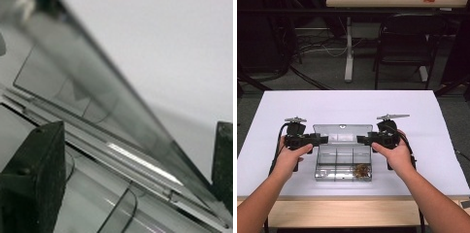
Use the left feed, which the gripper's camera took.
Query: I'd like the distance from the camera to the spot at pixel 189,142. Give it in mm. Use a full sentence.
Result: The spot at pixel 189,142 appears at a camera distance of 205 mm.
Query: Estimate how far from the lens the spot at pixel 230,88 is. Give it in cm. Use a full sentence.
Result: In this image, the depth of the spot at pixel 230,88 is roughly 21.6 cm.
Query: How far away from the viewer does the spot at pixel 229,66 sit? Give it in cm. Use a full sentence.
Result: Along the camera's viewing axis, the spot at pixel 229,66 is 22.6 cm out.
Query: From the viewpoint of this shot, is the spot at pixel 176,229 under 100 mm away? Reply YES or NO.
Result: NO
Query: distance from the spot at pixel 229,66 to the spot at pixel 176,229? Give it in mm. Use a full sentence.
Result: The distance of the spot at pixel 229,66 from the spot at pixel 176,229 is about 121 mm.
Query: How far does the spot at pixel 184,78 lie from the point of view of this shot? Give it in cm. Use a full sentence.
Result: Looking through the camera, the spot at pixel 184,78 is about 23.6 cm away.
